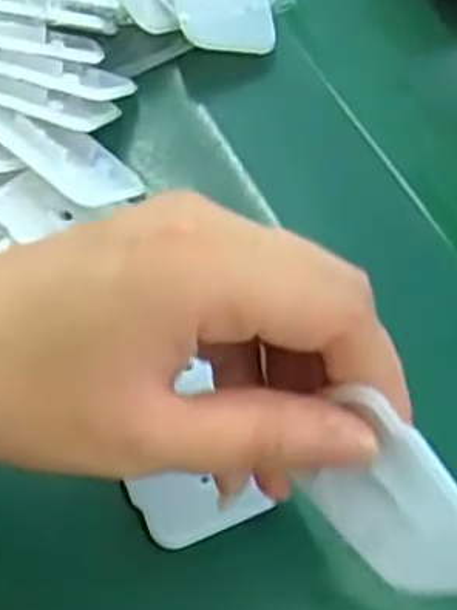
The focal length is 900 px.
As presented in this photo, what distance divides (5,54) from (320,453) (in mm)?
201

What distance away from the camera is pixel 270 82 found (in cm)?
36.2

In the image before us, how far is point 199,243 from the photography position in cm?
18.9

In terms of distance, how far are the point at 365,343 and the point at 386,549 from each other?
6.3 cm

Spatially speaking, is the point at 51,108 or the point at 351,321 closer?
the point at 351,321

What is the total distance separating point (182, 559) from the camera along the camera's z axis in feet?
0.901

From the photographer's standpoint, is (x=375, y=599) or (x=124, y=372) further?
(x=375, y=599)

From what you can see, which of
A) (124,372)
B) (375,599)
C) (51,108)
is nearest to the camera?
(124,372)

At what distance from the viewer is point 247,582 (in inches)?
10.73

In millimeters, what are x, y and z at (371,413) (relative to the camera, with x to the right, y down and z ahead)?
(33, 25, 210)

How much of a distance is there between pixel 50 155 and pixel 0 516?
0.125 meters

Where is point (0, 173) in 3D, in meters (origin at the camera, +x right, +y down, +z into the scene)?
(-0.081, -0.046, 0.313)

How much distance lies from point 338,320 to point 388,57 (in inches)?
8.67

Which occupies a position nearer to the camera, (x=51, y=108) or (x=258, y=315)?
(x=258, y=315)

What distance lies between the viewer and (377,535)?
0.764ft

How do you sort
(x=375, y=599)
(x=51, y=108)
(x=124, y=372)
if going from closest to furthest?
1. (x=124, y=372)
2. (x=375, y=599)
3. (x=51, y=108)

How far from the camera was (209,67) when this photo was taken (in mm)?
359

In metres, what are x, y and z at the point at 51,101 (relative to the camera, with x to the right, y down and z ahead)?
(-0.064, -0.074, 0.322)

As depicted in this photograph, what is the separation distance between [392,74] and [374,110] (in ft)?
0.084

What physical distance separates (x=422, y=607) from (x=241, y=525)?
57mm

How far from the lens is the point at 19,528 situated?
0.279 metres

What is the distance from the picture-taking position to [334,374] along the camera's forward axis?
0.208 m

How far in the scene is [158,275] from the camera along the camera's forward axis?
0.188m
